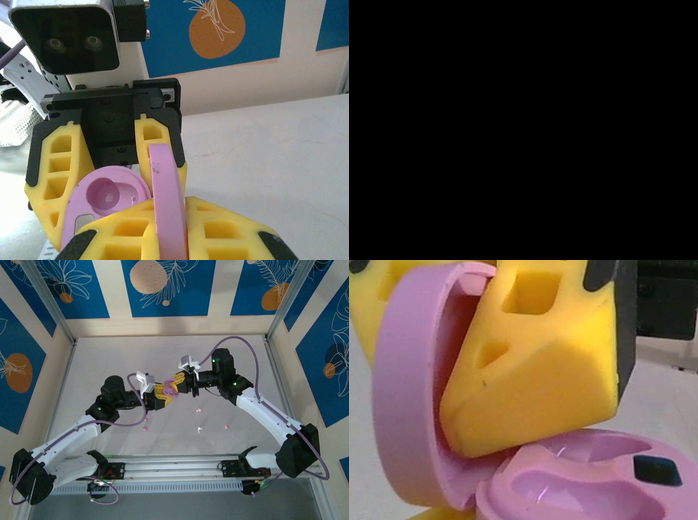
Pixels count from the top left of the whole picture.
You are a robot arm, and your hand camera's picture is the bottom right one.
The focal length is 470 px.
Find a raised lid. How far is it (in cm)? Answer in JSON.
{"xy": [407, 383], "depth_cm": 6.7}
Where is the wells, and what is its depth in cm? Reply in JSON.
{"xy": [579, 489], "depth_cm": 7.5}
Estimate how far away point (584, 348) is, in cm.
8.5
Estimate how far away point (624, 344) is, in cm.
10.8
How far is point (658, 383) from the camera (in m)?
0.660
